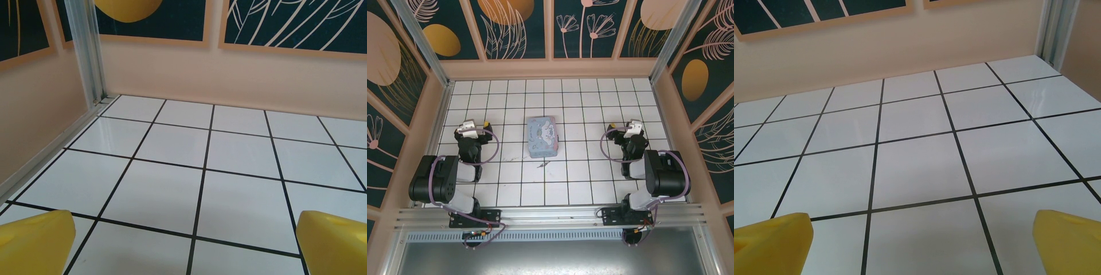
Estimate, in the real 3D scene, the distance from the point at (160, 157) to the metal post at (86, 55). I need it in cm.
29.9 cm.
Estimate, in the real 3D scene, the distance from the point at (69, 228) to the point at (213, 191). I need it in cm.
19.6 cm.
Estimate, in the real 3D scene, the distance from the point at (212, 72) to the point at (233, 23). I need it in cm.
9.8 cm.
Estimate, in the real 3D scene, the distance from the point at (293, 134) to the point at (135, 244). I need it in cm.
30.1 cm.
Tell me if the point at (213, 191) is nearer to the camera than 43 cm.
Yes.
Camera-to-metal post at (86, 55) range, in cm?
46.5 cm.
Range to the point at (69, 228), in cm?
9.1 cm.
